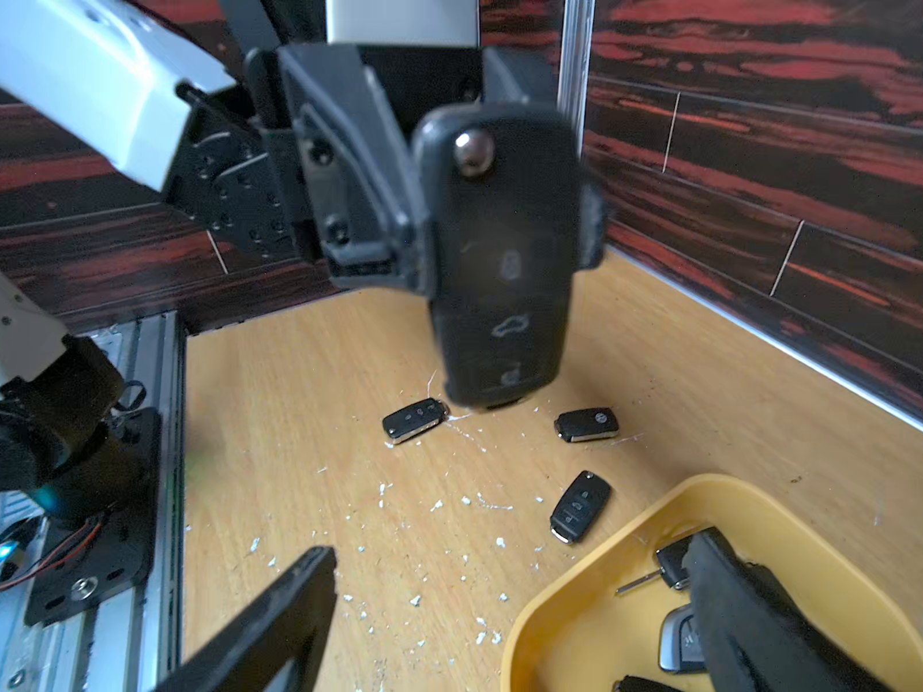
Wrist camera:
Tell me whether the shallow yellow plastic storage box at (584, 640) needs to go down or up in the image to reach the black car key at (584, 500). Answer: Up
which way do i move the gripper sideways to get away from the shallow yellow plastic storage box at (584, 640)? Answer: Left
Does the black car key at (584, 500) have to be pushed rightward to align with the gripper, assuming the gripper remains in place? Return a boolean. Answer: False
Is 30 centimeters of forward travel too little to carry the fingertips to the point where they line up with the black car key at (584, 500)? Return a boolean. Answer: False
